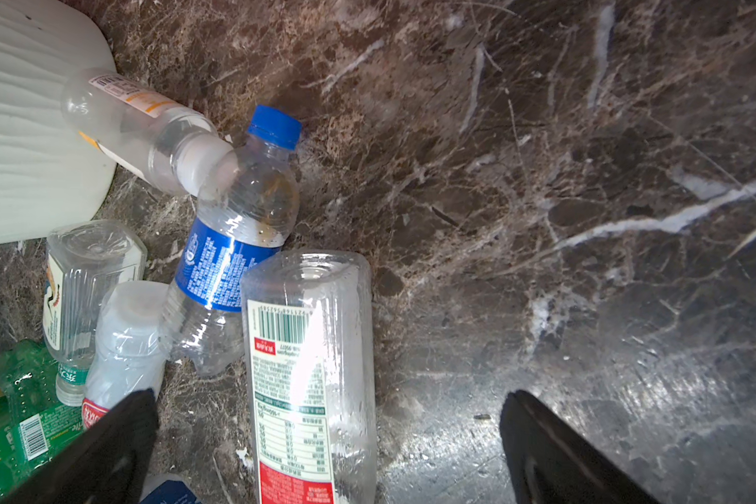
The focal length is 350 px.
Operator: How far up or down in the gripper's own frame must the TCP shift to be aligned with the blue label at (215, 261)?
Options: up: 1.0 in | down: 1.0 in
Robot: down: 1.0 in
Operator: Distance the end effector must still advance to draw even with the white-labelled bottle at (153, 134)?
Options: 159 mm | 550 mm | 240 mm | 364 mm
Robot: 159 mm
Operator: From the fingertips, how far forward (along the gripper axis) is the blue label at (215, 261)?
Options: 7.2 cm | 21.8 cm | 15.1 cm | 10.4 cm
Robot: 10.4 cm
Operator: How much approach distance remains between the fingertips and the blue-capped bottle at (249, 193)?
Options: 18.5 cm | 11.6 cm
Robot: 11.6 cm
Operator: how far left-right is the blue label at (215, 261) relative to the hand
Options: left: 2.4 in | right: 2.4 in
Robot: left: 2.4 in
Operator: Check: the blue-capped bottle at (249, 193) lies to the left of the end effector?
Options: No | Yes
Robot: Yes
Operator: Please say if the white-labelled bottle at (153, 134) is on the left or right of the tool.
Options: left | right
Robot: left
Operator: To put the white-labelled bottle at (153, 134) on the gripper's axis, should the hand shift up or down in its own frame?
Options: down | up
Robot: up
